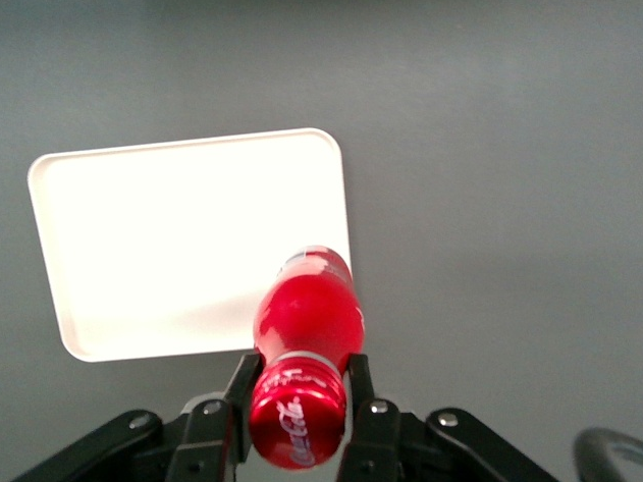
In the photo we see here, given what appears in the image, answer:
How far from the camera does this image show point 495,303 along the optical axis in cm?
50.9

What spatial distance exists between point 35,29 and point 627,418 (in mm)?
905

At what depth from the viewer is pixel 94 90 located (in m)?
0.466

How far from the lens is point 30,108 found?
469mm

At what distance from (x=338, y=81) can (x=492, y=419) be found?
19.34 inches

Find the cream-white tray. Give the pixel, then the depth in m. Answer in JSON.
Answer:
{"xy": [189, 241], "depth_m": 0.494}

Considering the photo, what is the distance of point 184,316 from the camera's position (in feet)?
1.671

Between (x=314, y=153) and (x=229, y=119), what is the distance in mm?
109

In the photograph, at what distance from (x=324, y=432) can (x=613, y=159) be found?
54.1 centimetres

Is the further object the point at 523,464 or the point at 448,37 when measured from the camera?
the point at 448,37

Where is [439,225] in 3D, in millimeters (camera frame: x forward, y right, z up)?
(493, 149, 19)

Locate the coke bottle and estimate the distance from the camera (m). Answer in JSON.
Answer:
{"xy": [304, 343], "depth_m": 0.137}

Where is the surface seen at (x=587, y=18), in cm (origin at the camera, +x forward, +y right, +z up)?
(45.6, 31.3, 26.2)

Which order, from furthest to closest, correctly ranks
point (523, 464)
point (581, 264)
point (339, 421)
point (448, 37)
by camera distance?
point (581, 264) > point (448, 37) > point (339, 421) > point (523, 464)

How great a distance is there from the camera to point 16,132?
47.3 cm

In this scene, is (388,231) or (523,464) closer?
(523,464)

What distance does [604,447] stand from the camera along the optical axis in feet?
1.779

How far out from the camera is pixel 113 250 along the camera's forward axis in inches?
19.50

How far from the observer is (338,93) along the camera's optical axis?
0.468 metres
